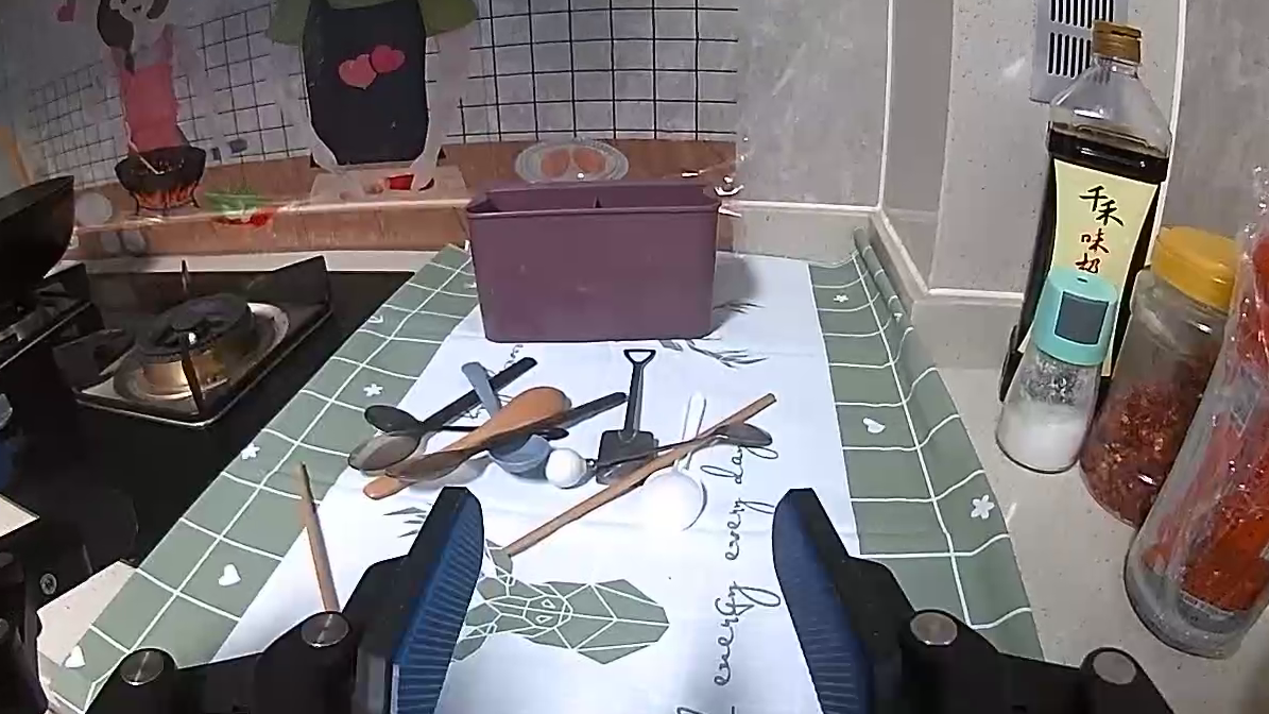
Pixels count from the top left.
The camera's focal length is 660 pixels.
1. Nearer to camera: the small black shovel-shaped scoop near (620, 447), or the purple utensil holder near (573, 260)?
small black shovel-shaped scoop
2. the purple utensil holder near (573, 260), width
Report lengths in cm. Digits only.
17.9
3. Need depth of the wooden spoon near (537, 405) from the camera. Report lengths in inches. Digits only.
16.6
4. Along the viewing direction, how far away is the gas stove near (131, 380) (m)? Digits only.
0.455
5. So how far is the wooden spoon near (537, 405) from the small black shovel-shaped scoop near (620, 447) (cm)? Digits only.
6.8
